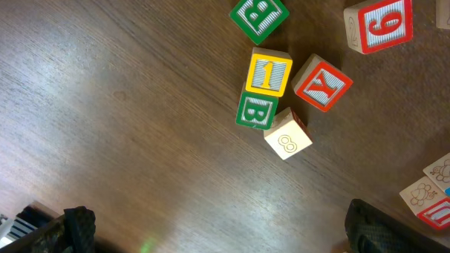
gripper move toward the green cube @ (258,15)	32 mm right; 73 mm up; 114 mm forward
TCP correction for the yellow cube @ (270,62)	44 mm right; 41 mm up
side shift to align with the little elephant drawing @ (439,170)	205 mm right
the little elephant drawing @ (439,170) forward distance from tips along the tool axis	109 mm
the yellow cube @ (270,62) offset from fingertips along pointing direction	113 mm
